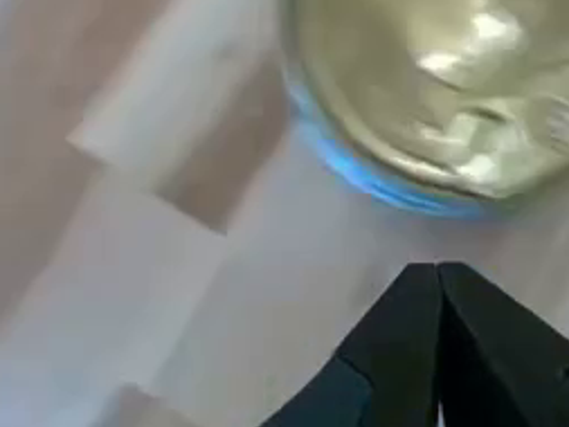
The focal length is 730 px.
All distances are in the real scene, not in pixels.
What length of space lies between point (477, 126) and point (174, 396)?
0.09 metres

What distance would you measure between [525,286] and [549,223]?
0.02 m

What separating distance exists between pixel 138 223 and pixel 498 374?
4.97 inches

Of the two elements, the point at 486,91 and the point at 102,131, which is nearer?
the point at 486,91

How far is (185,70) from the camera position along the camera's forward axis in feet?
0.61

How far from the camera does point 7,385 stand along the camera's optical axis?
17.8 cm

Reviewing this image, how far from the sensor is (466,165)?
15.1 centimetres

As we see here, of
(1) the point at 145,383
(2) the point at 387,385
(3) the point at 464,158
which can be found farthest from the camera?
(1) the point at 145,383

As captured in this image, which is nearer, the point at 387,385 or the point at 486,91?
the point at 387,385

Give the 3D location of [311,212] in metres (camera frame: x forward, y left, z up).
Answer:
(0.182, -0.007, 0.000)

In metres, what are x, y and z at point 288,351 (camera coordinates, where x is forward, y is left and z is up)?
(0.178, -0.002, -0.033)

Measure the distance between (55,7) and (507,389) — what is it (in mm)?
161

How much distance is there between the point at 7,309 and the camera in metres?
0.18

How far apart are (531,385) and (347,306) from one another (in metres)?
0.11

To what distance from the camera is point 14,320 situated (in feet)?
0.59

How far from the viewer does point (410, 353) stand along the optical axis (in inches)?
2.93

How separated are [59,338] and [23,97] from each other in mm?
59

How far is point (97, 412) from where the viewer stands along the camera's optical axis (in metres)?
0.18

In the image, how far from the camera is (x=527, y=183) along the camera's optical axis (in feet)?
0.50

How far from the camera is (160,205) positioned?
18.3 centimetres

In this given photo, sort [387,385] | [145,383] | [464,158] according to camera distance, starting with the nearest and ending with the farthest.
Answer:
[387,385] < [464,158] < [145,383]

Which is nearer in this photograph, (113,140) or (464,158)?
(464,158)

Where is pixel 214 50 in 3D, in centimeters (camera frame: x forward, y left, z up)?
(18.8, 1.7, 4.2)
